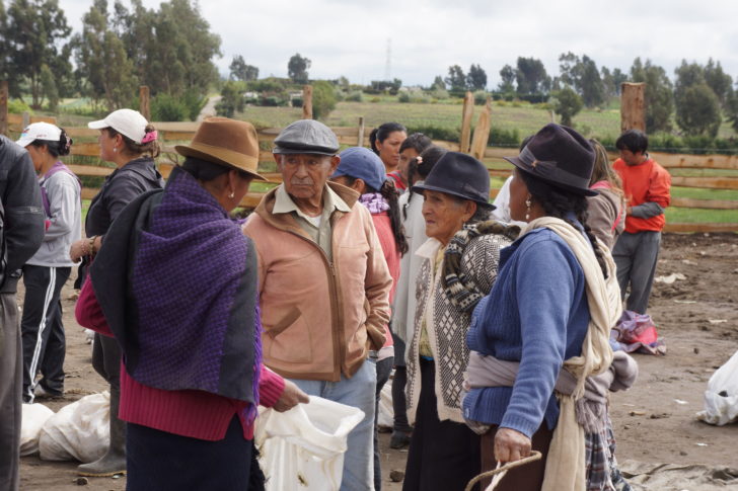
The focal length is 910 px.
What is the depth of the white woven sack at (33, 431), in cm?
566.8
